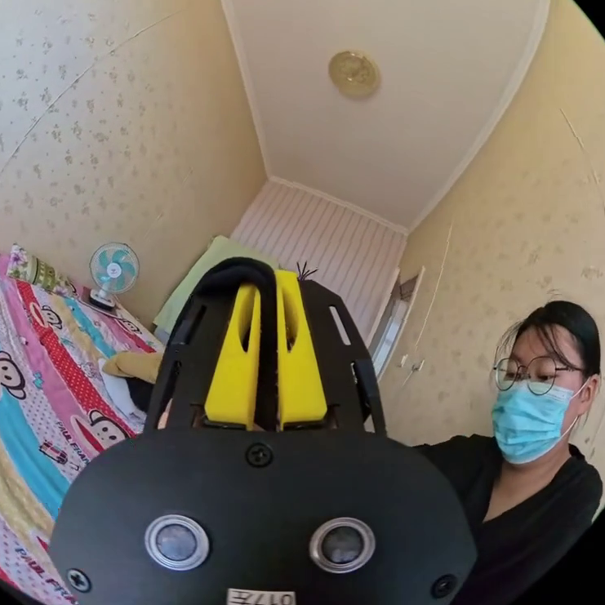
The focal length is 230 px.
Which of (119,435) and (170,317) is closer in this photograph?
(119,435)

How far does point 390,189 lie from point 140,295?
3035 millimetres

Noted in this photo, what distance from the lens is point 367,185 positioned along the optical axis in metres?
2.570

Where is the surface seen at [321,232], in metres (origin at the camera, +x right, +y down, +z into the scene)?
(0.259, -0.917, 2.951)

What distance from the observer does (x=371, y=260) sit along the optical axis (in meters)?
2.847

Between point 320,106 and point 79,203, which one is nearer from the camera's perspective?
point 79,203

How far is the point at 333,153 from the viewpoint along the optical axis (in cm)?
230.2

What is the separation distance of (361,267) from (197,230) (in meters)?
2.023

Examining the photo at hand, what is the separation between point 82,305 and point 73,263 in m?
0.403

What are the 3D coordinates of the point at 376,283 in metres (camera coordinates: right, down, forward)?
(0.914, -0.216, 2.766)

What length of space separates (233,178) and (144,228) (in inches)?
51.82

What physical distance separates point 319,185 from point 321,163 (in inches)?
16.22

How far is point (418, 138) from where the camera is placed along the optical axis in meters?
1.640

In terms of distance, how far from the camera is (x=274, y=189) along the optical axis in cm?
312.2

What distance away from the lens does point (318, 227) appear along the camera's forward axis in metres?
2.968

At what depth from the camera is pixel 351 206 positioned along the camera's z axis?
10.042ft

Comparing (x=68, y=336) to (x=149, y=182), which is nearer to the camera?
(x=68, y=336)

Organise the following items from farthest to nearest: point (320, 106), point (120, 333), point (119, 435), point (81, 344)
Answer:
1. point (320, 106)
2. point (120, 333)
3. point (81, 344)
4. point (119, 435)

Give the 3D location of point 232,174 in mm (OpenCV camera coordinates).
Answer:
(-819, -1532, 2398)

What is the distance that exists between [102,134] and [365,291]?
2.961 meters

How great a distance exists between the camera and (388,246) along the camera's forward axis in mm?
2910

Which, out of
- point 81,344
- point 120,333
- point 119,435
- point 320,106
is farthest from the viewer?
point 320,106

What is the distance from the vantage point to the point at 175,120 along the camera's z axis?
1345 mm
